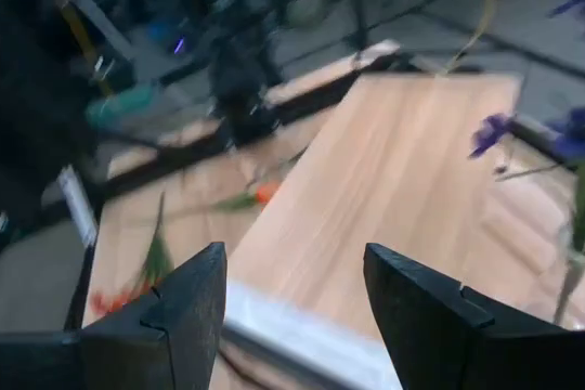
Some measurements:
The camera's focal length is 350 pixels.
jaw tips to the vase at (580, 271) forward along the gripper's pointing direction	13.1 cm
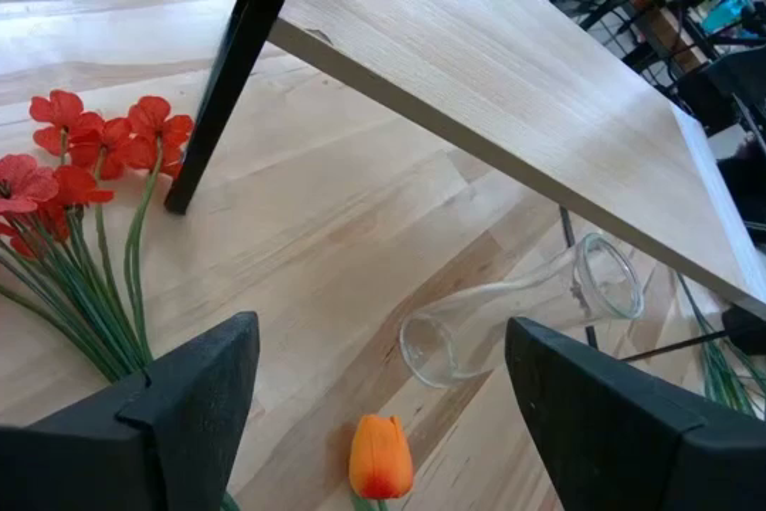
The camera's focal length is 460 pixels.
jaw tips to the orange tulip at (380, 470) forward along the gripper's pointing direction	9.7 cm
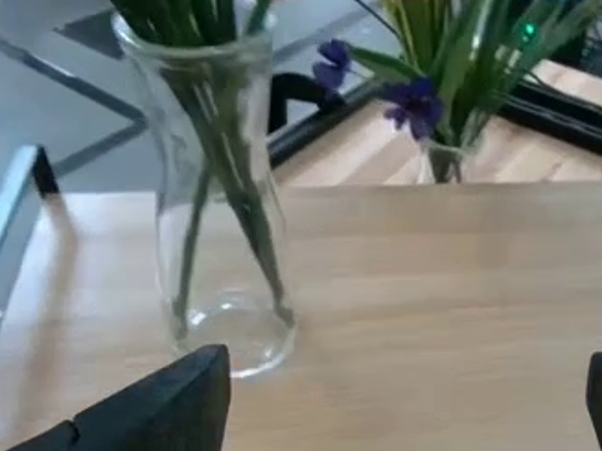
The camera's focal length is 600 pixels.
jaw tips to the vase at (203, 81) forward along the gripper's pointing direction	8.4 cm
